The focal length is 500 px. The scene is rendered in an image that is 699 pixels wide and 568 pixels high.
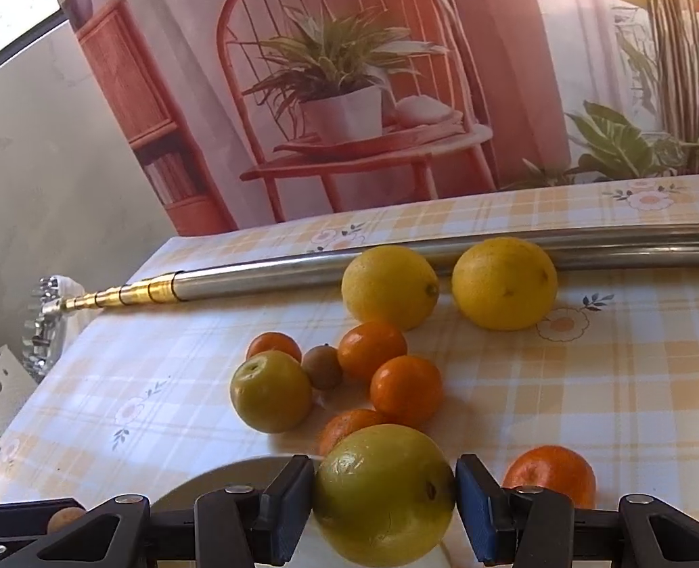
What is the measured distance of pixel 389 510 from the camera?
11.3 centimetres

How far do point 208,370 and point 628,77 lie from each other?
23.79 inches

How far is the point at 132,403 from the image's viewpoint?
0.374 m

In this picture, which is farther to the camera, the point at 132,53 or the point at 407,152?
the point at 132,53

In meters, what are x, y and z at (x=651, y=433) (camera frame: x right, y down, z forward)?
(0.138, 0.065, 0.196)

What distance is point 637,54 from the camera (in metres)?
0.526

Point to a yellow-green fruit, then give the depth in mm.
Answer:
(384, 494), 114 mm

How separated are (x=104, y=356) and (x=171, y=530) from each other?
43.5 cm

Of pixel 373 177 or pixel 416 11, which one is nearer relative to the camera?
pixel 416 11

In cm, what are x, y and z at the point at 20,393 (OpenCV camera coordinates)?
(-84.4, 24.8, 107.5)

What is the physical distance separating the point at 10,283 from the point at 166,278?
1.084 meters

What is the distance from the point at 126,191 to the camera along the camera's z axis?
126.5 centimetres

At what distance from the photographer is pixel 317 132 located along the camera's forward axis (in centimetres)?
81.8

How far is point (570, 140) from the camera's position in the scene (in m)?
0.653

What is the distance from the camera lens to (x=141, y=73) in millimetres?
866

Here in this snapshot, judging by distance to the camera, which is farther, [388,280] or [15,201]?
[15,201]

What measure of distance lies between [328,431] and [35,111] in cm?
129.6

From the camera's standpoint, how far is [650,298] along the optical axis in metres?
0.265
